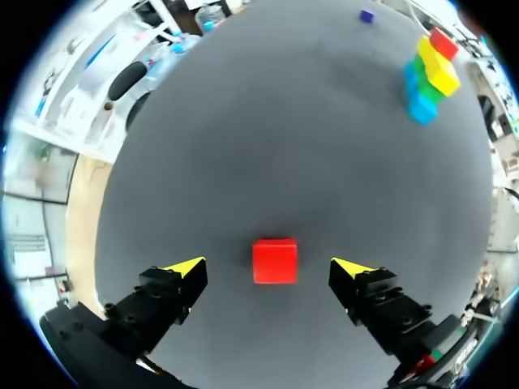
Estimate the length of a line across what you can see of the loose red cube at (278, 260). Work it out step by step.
Actual size: about 3.1 cm
Opposite edges: (252, 260), (297, 260)
Apparent size = 297 - 252 = 45 px
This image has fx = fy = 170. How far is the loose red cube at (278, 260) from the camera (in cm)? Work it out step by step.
Depth = focal length * actual size / apparent size = 170 * 3.1 / 45 = 11.7 cm
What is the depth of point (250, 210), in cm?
15.1
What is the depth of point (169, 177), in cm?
16.5
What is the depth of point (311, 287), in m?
0.137
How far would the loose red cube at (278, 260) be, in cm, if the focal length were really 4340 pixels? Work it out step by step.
Depth = focal length * actual size / apparent size = 4340 * 3.1 / 45 = 299.0 cm
